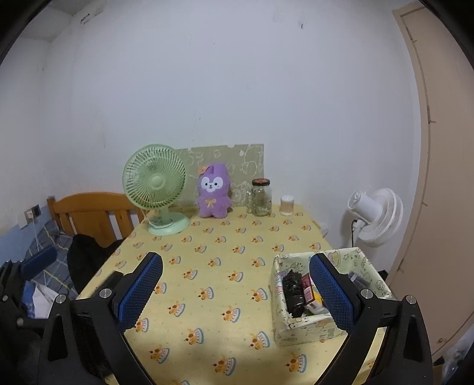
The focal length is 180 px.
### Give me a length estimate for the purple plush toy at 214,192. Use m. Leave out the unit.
0.225

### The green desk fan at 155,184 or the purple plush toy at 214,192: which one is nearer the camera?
green desk fan

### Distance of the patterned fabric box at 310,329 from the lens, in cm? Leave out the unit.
20.0

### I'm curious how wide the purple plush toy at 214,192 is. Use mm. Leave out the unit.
130

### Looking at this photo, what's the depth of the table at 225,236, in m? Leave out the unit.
0.603

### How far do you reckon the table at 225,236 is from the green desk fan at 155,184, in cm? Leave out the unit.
28.1

